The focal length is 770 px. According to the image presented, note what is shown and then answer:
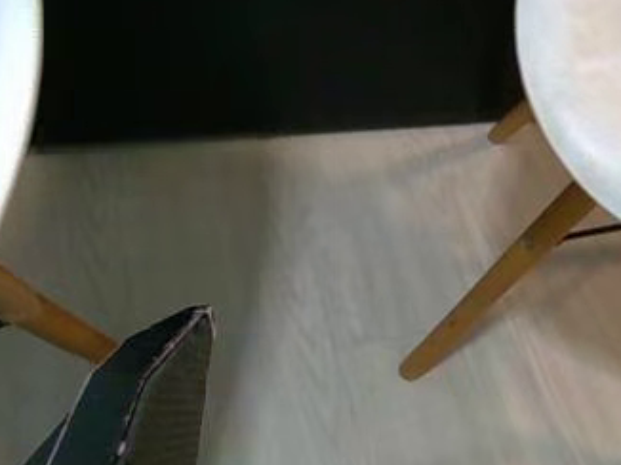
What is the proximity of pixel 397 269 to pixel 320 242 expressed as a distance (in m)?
0.089

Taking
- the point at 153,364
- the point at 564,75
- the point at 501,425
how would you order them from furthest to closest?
1. the point at 501,425
2. the point at 564,75
3. the point at 153,364

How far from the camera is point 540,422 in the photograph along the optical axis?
2.462 ft

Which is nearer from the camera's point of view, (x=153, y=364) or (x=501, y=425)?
(x=153, y=364)

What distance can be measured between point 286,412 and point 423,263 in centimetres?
23.6

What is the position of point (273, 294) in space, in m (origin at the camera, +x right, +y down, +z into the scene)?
(-0.037, 0.065, 0.814)

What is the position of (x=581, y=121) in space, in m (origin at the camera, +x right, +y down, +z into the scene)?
(0.140, -0.057, 0.385)

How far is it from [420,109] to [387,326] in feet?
0.771

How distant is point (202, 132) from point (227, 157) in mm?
92

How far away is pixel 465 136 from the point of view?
97.1 cm

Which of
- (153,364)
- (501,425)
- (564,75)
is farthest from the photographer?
(501,425)

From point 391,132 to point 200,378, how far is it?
0.870 metres

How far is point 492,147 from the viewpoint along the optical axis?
38.03 inches

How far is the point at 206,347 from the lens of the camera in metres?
0.110

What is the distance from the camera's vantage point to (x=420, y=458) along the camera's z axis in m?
0.713

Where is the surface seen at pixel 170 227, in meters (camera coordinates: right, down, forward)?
(-0.150, -0.005, 0.855)

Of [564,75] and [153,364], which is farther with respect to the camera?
[564,75]

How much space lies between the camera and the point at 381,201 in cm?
90.0

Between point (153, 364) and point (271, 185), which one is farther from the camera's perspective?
point (271, 185)

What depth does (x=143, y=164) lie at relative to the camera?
2.954 ft

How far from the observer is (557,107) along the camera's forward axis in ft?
1.294

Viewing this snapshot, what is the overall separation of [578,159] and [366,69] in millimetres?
422

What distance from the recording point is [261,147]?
928mm
